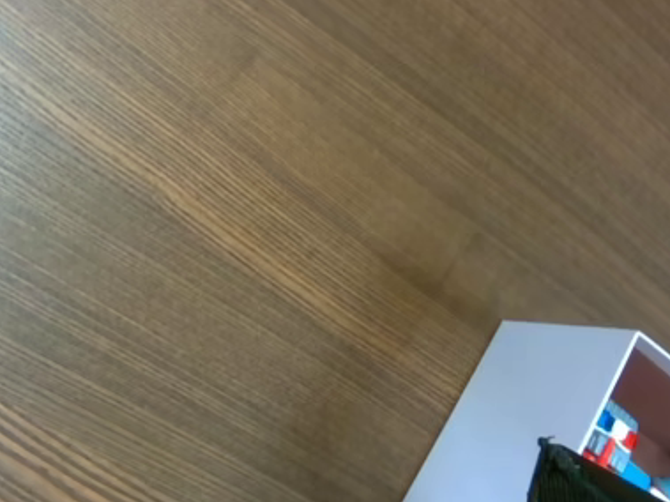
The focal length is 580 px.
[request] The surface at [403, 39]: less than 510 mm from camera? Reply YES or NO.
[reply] YES
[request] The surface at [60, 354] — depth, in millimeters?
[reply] 262 mm
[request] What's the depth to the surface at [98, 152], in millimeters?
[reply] 276 mm
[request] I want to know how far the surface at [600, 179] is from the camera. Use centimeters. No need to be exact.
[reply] 40 cm
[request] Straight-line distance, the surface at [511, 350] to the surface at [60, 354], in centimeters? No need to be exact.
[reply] 24 cm
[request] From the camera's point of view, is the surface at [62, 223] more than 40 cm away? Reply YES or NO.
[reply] NO
